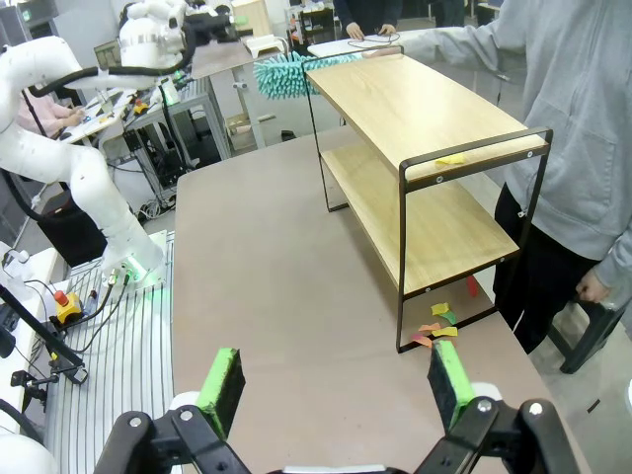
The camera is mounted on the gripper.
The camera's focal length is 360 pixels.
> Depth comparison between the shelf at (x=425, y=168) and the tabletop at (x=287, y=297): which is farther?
the tabletop
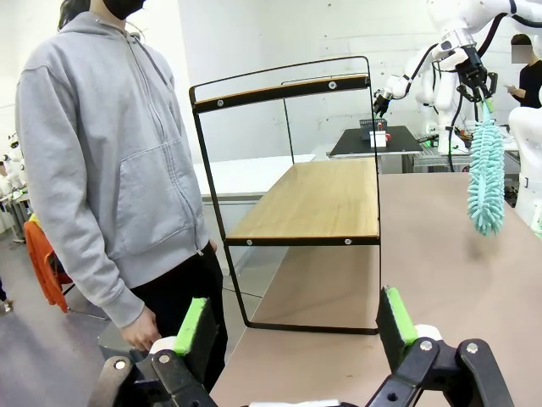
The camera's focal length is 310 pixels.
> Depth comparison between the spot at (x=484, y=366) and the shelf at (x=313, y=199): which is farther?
the shelf at (x=313, y=199)
